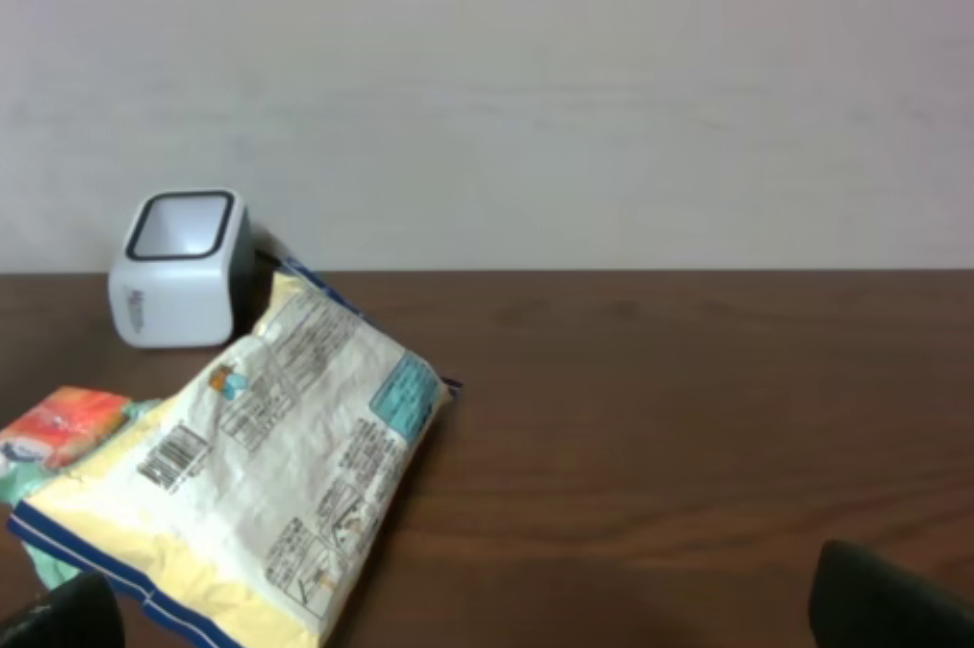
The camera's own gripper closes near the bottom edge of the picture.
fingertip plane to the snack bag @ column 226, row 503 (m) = 0.143
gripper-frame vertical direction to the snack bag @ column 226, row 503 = down
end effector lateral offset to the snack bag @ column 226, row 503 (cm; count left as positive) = +8.6
